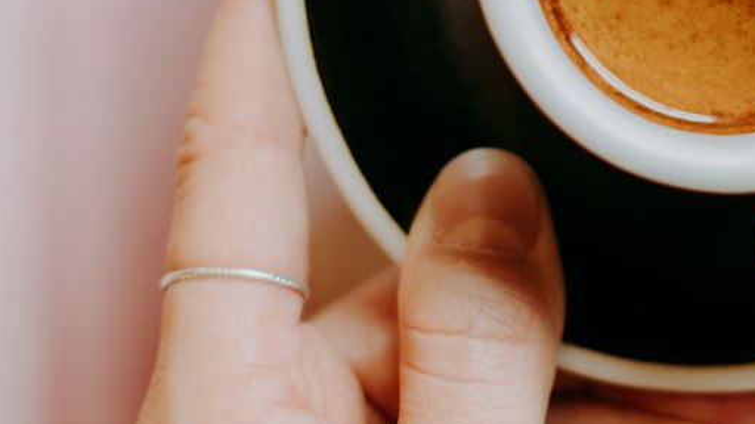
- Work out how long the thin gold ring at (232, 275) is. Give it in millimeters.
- The maximum extent of the thin gold ring at (232, 275) is roughly 19 mm.
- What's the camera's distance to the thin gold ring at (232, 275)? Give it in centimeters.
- Relative to the camera, the thin gold ring at (232, 275) sits at a depth of 23 cm.
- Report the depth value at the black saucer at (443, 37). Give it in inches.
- The estimated depth of the black saucer at (443, 37) from the camera is 10 in.
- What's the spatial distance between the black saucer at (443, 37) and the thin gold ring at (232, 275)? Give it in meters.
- The actual distance between the black saucer at (443, 37) and the thin gold ring at (232, 275) is close to 0.04 m.
